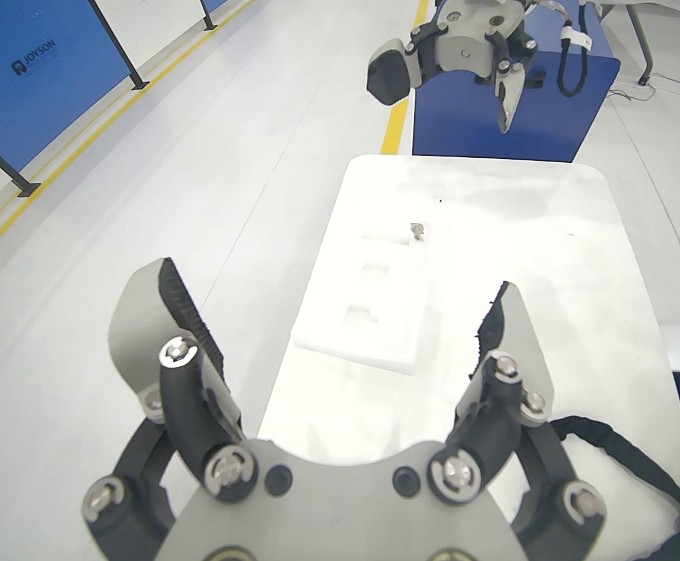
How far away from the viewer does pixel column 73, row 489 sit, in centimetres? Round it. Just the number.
98
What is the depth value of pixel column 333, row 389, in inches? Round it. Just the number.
18
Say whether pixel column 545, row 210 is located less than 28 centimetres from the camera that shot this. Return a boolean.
false
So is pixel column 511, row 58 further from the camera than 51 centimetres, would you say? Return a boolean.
false
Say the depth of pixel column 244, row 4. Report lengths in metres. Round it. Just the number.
3.82
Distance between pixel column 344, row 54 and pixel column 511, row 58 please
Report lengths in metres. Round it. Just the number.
2.86
